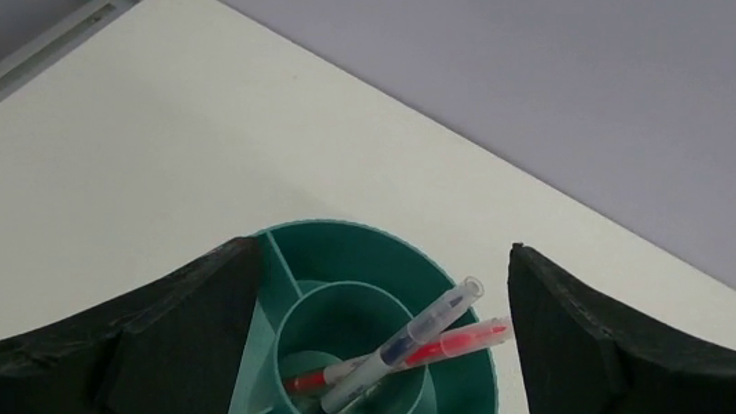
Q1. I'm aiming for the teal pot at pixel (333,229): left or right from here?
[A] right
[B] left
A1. [B]

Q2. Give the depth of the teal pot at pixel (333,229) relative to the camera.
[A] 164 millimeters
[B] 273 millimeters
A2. [B]

